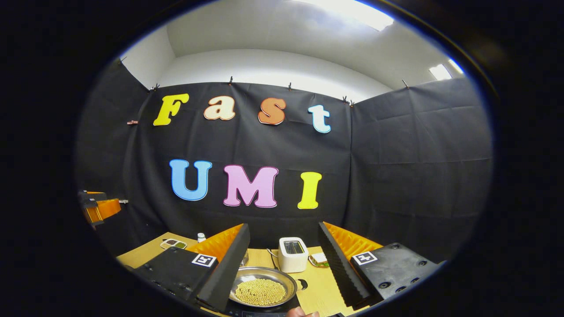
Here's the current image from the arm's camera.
point [232, 136] z distance from camera	0.798 m.
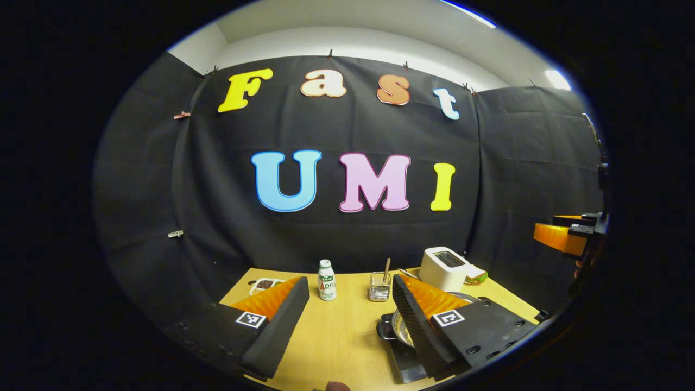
point [431, 76] z distance from camera	0.794 m.
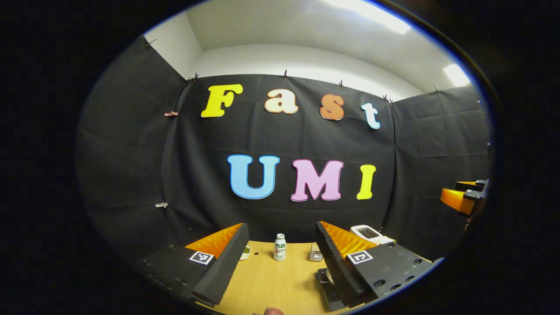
point [389, 146] z distance from camera	0.962 m.
